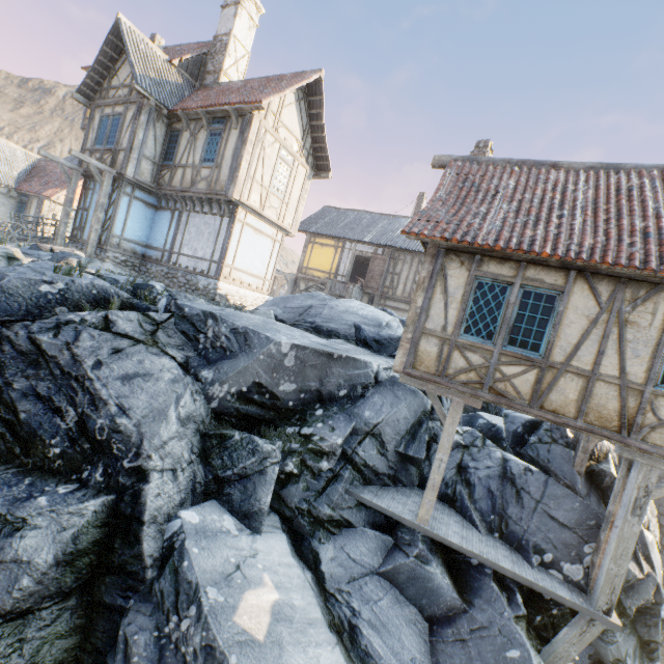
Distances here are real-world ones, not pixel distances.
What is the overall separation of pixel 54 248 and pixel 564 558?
595 inches

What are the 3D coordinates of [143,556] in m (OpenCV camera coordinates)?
(-3.07, 3.66, 5.41)

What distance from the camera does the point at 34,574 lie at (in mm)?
4691

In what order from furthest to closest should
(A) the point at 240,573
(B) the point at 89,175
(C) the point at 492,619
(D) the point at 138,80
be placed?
(B) the point at 89,175 → (D) the point at 138,80 → (C) the point at 492,619 → (A) the point at 240,573

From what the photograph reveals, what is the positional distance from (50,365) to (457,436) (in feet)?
33.1

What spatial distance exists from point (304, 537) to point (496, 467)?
203 inches

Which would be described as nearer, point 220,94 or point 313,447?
point 313,447

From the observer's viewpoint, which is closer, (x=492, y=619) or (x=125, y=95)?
(x=492, y=619)

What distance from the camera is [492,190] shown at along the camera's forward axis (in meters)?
8.11

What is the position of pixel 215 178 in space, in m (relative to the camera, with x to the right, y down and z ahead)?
(-4.28, -5.61, 12.18)

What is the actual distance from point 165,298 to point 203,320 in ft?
3.64

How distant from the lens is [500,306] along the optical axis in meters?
6.80

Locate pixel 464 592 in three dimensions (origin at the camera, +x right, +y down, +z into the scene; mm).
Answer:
(2758, 5440, 6922)

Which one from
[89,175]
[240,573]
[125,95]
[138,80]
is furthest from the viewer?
[89,175]

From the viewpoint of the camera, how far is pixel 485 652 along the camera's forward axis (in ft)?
20.1

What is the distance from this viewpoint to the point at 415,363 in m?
7.38

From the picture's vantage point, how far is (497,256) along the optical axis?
22.5 ft

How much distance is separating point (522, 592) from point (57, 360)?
10.1 m

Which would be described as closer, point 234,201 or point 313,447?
point 313,447

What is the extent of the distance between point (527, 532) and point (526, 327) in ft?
15.1

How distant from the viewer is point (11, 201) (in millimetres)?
22094

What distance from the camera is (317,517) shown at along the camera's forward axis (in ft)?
25.2

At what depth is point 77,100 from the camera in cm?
1444
